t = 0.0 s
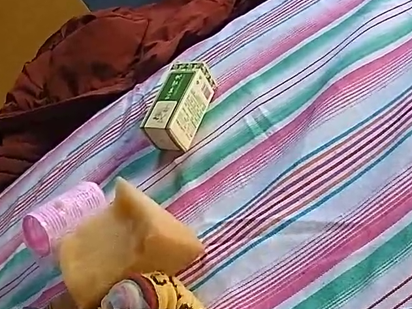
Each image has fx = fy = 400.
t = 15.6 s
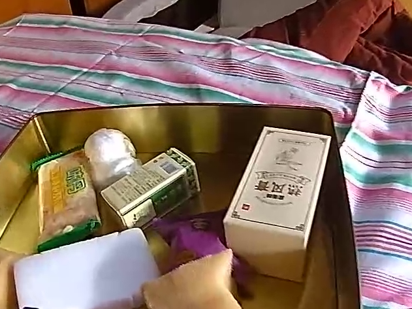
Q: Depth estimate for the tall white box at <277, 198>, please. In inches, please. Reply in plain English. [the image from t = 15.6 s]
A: The camera is separated from the tall white box at <277, 198> by 9.9 inches.
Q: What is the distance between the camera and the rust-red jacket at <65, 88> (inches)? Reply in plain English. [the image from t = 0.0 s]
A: The rust-red jacket at <65, 88> has a depth from the camera of 19.4 inches.
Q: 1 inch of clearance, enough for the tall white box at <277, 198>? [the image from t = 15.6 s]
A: Nope.
